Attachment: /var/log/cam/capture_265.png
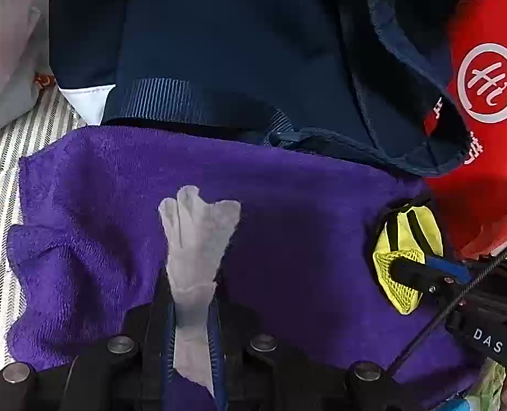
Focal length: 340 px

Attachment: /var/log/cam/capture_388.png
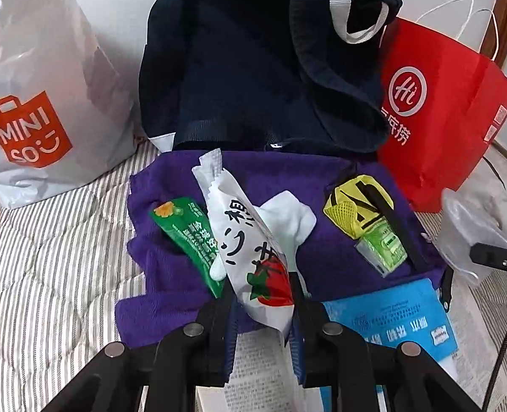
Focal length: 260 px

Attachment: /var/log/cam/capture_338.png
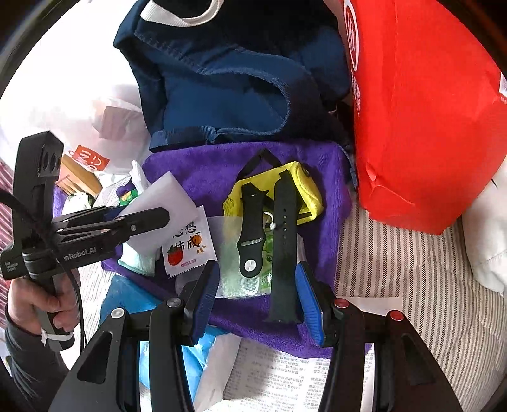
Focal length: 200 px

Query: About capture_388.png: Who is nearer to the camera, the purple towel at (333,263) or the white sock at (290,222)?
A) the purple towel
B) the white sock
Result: B
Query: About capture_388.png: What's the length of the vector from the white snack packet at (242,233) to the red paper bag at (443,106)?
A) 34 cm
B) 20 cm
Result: A
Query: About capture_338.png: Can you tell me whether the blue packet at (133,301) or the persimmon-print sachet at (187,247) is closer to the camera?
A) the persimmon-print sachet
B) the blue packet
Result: B
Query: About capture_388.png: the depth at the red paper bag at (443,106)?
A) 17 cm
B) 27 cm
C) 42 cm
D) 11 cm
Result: B
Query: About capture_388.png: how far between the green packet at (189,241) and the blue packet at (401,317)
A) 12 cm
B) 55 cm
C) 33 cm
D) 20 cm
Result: D
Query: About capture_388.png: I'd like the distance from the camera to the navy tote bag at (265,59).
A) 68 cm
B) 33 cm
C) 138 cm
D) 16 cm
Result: B
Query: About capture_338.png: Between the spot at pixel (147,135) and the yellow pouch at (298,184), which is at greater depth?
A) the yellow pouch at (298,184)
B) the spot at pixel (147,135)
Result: B
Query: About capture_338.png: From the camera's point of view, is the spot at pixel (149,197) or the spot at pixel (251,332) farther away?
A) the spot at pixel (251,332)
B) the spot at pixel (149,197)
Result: B
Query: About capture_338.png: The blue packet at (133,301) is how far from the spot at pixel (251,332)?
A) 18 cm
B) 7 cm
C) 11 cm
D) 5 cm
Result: C
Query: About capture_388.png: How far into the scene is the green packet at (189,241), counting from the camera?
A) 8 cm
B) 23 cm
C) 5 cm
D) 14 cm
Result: B
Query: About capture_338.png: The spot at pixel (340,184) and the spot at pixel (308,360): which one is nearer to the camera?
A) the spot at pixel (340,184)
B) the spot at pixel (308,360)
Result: B
